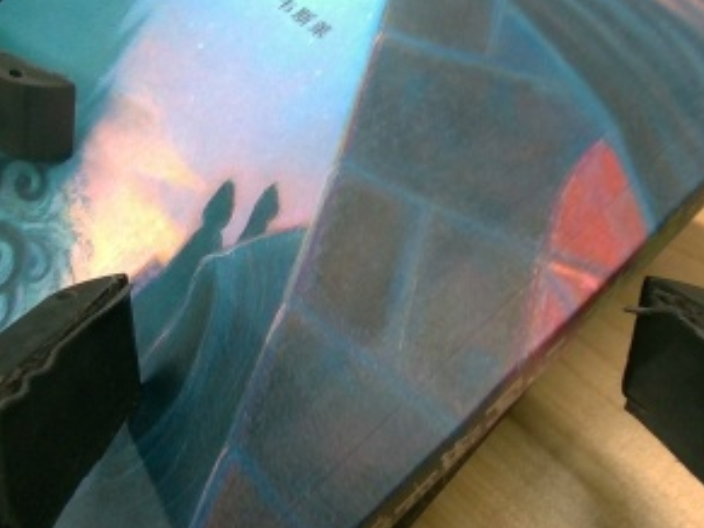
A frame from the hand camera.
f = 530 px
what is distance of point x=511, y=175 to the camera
4.1 inches

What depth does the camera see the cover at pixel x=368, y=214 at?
4.2 inches

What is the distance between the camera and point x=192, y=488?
3.9 inches

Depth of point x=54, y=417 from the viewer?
2.5 inches

